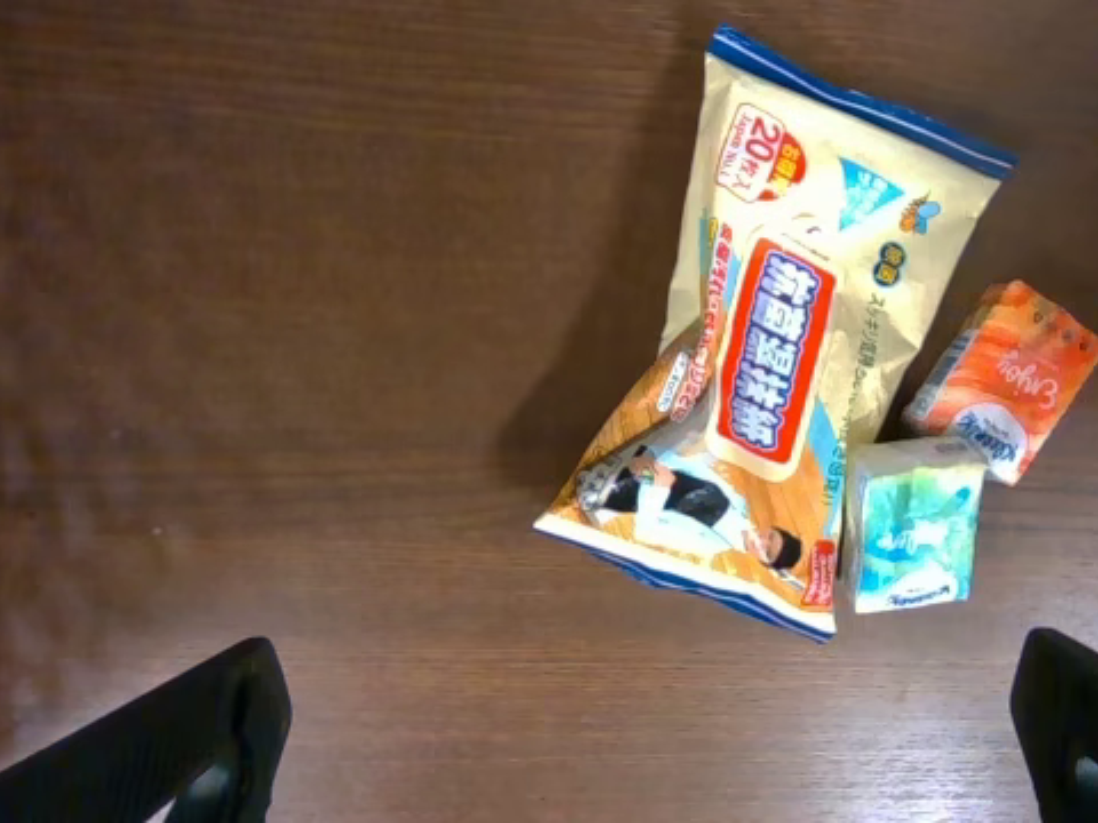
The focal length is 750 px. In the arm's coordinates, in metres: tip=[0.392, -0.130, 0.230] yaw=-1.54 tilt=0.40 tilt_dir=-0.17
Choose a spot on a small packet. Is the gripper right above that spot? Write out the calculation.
Small packet: at (916, 483)
Where the gripper would land: (612, 465)
Error right in the picture ≈ 0.123 m
Error up in the picture ≈ -0.009 m
Picture right, in the arm's axes = (cos(yaw), sin(yaw)) = (cos(-1.54), sin(-1.54)) = (0.031, -1.000)
Picture up, in the arm's axes = (-sin(yaw), cos(yaw)) = (1.000, 0.031)
Move = error right × picture right + error up × picture up = 0.123 × (0.031, -1.000) + (-0.009) × (1.000, 0.031) = (-0.005, -0.123) m
New position = tip + move = (0.392, -0.130) + (-0.005, -0.123) = (0.387, -0.253) m
Distance to move = √((-0.005)² + (-0.123)²) = 0.123 m
Lined up (within 0.02 m)? 0.123 ≥ 0.02, so no
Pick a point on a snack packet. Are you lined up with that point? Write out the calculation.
Snack packet: at (840, 193)
Where the gripper would land: (612, 465)
Error right in the picture ≈ 0.092 m
Error up in the picture ≈ 0.109 m
Picture right, in the arm's axes = (cos(yaw), sin(yaw)) = (cos(-1.54), sin(-1.54)) = (0.031, -1.000)
Picture up, in the arm's axes = (-sin(yaw), cos(yaw)) = (1.000, 0.031)
Move = error right × picture right + error up × picture up = 0.092 × (0.031, -1.000) + 0.109 × (1.000, 0.031) = (0.112, -0.089) m
New position = tip + move = (0.392, -0.130) + (0.112, -0.089) = (0.504, -0.219) m
Distance to move = √(0.112² + (-0.089)²) = 0.143 m
Lined up (within 0.02 m)? 0.143 ≥ 0.02, so no
